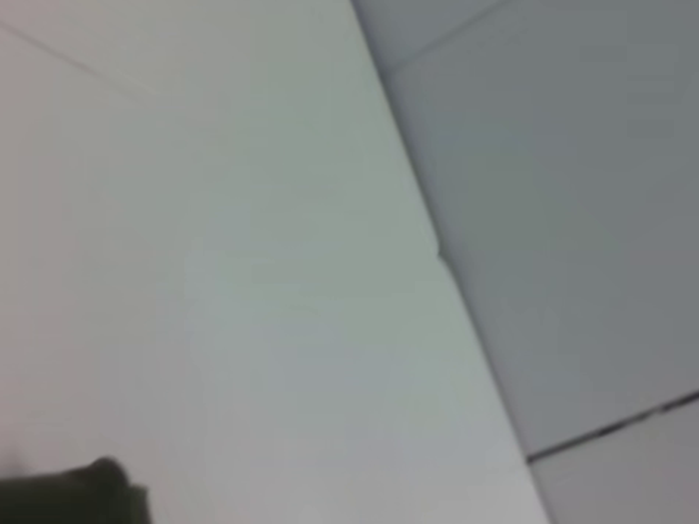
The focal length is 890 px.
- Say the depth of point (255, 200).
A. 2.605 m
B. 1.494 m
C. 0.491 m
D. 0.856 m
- C.
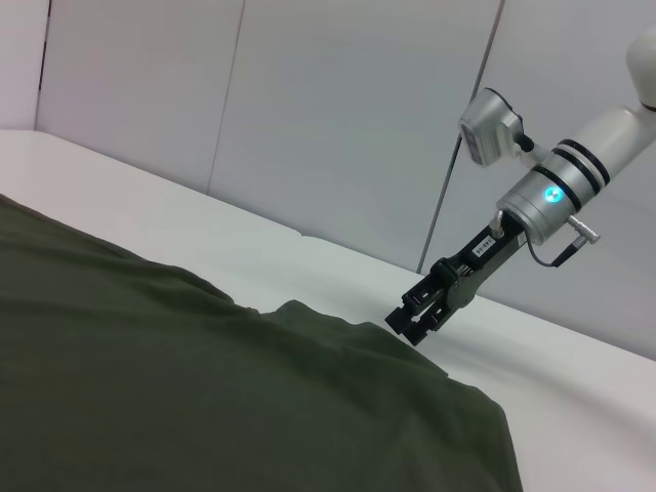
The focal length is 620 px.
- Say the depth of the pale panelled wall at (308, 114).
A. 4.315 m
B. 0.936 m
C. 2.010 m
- B.
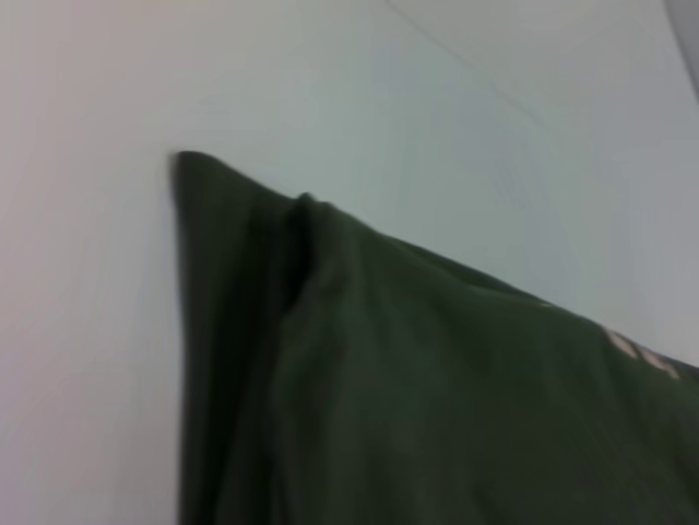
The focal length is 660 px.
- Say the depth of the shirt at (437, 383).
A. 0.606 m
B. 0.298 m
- B.
